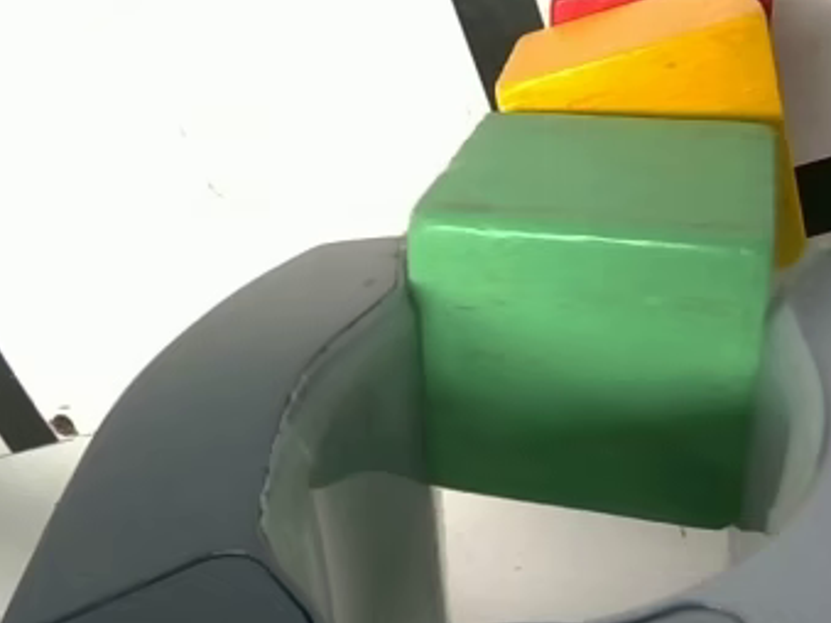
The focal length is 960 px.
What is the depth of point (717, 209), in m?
0.103
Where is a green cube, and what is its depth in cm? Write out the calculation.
Position in the image: (591, 251)
Opposite edges: (415, 303), (762, 327)
Apparent span = sqrt((762 - 415)**2 + (327 - 303)**2) = 348 px
Real span ~ 3.7 cm
Depth = focal length * real span / apparent span = 960 * 3.7 / 348 = 10.2 cm
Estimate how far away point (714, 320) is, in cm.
9.9
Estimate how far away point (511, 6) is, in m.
0.217
